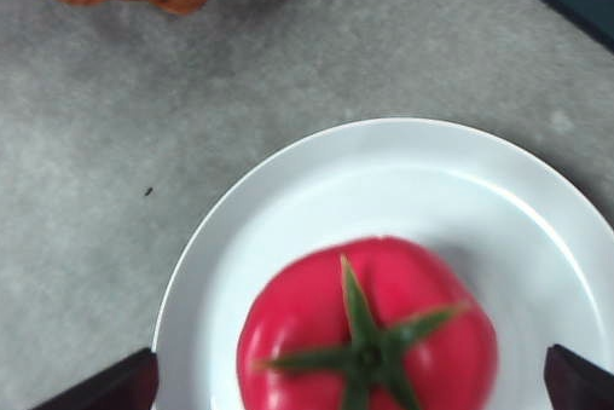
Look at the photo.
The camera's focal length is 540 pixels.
(1) After a vertical flip of this frame, where would the plate at pixel (536, 259) appear: right or left?
Solution: right
(2) If a printed copy of the photo were rotated by 180 degrees twice, where would the plate at pixel (536, 259) be, right or left?
Solution: right
